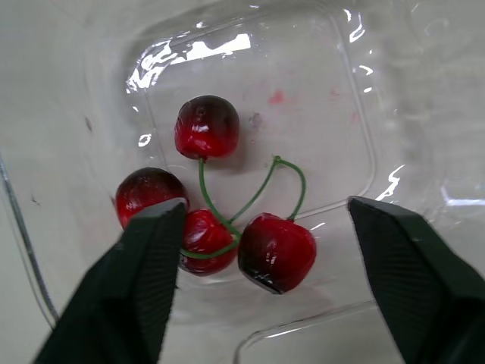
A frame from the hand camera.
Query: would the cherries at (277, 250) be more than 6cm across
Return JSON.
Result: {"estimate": false}
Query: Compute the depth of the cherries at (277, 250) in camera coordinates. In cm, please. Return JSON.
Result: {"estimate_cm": 11.3}
